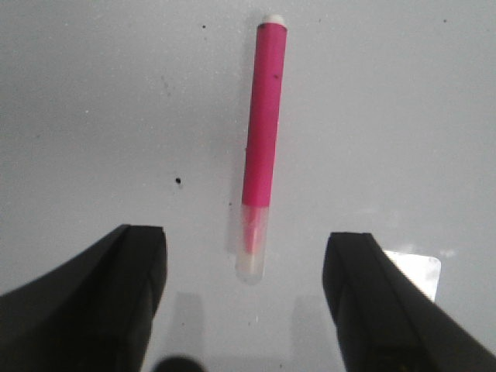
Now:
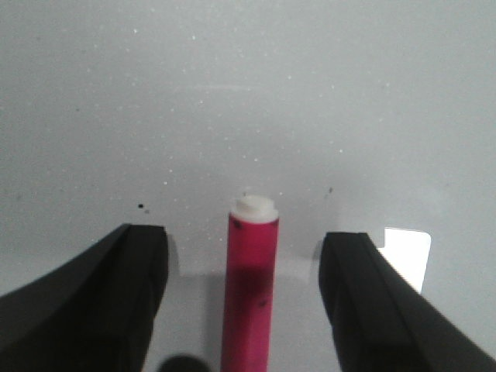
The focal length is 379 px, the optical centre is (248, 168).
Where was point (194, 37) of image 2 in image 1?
out of view
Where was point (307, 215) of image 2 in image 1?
[304, 40]
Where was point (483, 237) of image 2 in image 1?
[418, 58]
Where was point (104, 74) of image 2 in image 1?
out of view
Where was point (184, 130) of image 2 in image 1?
out of view
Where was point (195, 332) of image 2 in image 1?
[231, 117]
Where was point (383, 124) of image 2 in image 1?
out of view
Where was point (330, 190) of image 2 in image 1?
[319, 24]
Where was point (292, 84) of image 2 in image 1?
out of view
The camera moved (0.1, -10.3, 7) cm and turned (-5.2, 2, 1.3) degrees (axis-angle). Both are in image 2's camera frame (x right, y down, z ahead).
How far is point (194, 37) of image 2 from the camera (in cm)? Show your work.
Match in image 1: out of view, so can't triangulate
Estimated depth ≈ 12.0 cm
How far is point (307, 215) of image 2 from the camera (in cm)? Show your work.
Match in image 1: (304, 40)
Lens distortion: small
Corrected for the turn = (304, 40) rotated by (5.2, -2, -1.3) degrees = (289, 0)
Parallax in y = 0 - 215 = -215 px
Pixels from centre = 0 - 168 = -168 px
Depth = (focal length · move down - pixels from centre · move ahead) / parallax = (379 · (-10.3) - (-168) · 7) / (-215) = (-3903.7 - (-1176)) / (-215) = -2727.7 / (-215) = 12.7 cm
